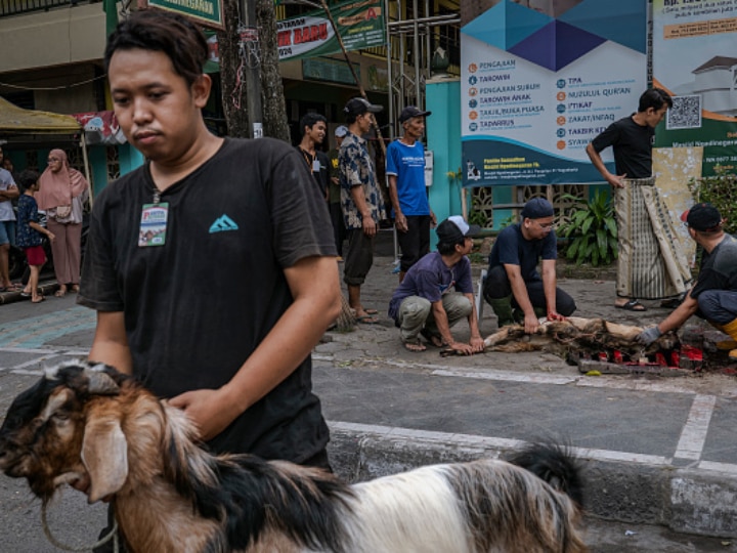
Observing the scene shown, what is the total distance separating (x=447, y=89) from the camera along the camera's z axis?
10.8m

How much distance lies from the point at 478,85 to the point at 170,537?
9.40m

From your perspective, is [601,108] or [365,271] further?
[601,108]

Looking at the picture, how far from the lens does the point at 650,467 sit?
3.92 meters

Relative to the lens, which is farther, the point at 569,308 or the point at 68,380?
the point at 569,308

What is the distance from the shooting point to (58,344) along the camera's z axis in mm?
7695

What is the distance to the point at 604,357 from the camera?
5.94 m

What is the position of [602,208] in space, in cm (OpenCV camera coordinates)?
(293, -85, 988)

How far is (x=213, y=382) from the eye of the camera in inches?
73.9

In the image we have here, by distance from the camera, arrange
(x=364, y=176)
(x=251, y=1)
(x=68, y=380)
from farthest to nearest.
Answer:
(x=364, y=176), (x=251, y=1), (x=68, y=380)

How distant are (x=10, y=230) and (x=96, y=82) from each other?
510cm

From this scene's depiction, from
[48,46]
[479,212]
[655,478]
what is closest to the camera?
[655,478]

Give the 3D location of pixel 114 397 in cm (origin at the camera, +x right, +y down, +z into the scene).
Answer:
(-51, 24, 158)

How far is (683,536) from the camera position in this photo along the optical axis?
3754 mm

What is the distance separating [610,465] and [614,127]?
4.81 meters

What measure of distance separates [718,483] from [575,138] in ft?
22.2

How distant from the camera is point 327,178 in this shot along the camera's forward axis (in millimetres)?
9562

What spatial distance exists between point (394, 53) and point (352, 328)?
12.6 metres

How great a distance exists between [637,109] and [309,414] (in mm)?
8599

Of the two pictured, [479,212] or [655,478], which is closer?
[655,478]

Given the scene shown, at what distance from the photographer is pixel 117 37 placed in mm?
1777

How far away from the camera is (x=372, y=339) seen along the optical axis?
7.11 metres

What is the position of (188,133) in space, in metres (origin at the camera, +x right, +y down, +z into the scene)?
(-0.41, -0.33, 1.82)
